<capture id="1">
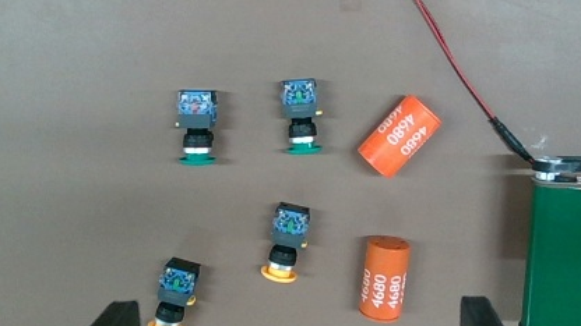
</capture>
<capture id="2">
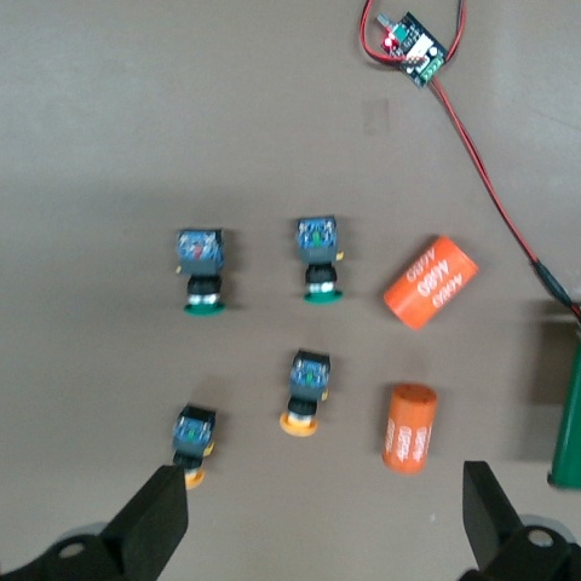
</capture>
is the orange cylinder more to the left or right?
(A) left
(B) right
(B)
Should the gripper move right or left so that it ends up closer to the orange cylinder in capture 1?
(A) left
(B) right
(B)
